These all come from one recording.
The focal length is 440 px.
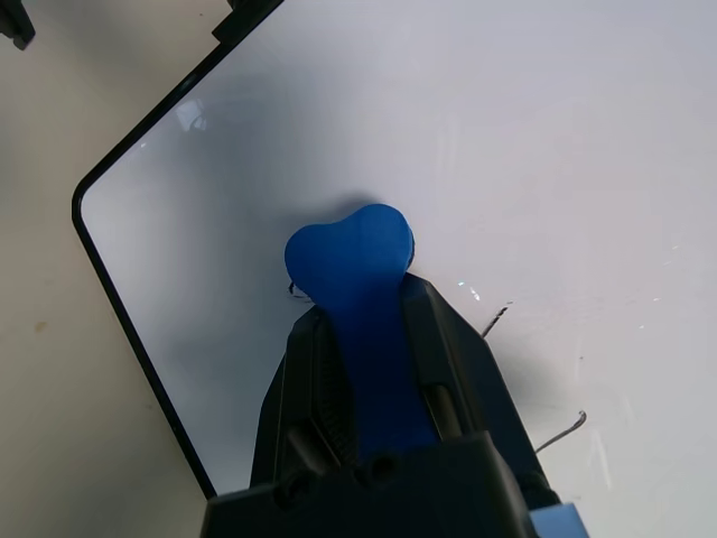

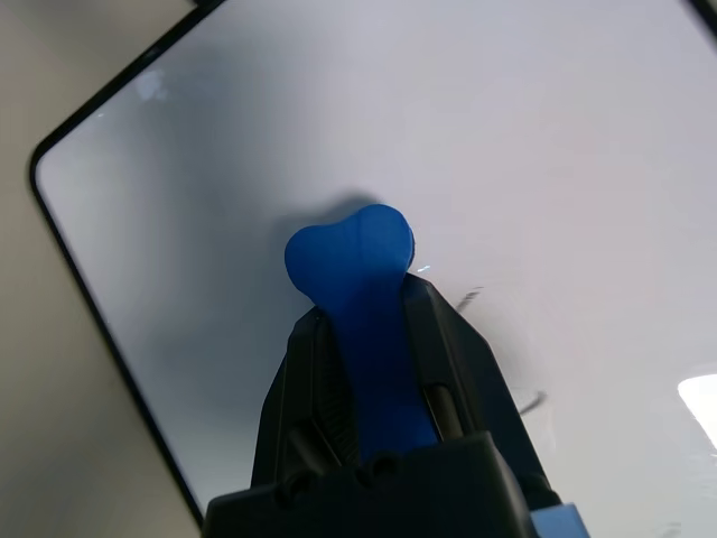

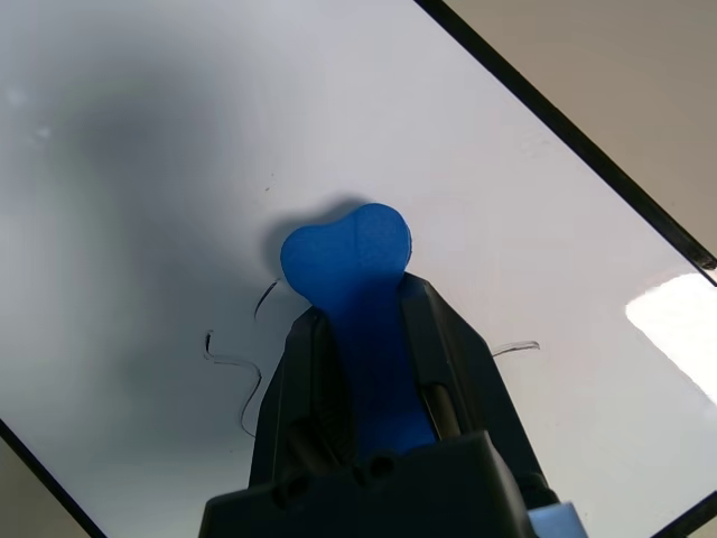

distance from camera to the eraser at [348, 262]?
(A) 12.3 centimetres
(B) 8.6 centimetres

A

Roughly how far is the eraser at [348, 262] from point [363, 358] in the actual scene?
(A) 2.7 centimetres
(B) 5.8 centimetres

A

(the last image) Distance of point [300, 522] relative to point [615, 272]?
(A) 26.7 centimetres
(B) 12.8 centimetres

B

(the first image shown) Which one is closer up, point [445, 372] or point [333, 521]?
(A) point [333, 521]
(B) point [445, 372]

A

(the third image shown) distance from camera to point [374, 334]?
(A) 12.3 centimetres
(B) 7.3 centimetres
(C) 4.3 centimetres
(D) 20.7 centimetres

A

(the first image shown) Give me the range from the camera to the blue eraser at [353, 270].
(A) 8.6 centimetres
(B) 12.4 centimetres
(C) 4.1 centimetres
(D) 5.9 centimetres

B

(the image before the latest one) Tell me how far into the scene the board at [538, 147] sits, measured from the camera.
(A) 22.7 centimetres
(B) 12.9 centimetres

B

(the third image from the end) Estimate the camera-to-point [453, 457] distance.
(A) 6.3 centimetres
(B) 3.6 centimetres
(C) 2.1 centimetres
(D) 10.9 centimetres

A

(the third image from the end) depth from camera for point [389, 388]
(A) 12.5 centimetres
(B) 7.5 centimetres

A

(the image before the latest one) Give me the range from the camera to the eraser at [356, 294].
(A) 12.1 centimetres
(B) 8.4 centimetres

A

